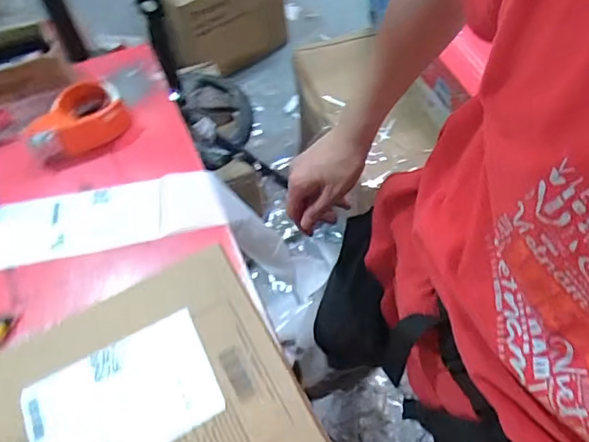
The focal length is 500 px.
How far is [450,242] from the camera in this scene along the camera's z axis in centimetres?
39.4

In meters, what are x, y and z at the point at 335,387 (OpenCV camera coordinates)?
(0.124, 0.468, 1.479)

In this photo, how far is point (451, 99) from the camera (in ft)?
3.933

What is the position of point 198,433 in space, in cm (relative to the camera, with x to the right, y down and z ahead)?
(-7.8, 17.6, 45.6)

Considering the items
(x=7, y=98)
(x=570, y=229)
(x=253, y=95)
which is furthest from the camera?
(x=253, y=95)

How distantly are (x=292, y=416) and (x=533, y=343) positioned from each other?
8.93 inches

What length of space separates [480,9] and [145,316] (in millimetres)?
403

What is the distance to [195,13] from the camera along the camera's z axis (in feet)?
5.589

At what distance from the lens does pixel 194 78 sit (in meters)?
1.593

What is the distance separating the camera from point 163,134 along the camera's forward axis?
2.832 ft

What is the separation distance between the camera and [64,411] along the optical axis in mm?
472

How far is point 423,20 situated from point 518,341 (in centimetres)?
31.4

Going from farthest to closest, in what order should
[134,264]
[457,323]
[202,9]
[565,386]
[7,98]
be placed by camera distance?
[202,9], [7,98], [134,264], [457,323], [565,386]

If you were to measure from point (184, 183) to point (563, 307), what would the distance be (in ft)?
2.053

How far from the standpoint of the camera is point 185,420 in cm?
46.1

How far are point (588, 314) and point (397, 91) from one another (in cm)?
35.1

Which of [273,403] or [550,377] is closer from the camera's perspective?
[550,377]

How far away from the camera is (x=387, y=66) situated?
51.1 cm

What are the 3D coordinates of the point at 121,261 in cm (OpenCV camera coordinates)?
(-22.8, 5.1, 71.5)

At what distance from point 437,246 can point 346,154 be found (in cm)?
20.9

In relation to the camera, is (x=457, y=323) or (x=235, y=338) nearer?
(x=457, y=323)

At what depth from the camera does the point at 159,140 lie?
85.9 centimetres

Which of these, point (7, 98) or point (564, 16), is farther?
point (7, 98)
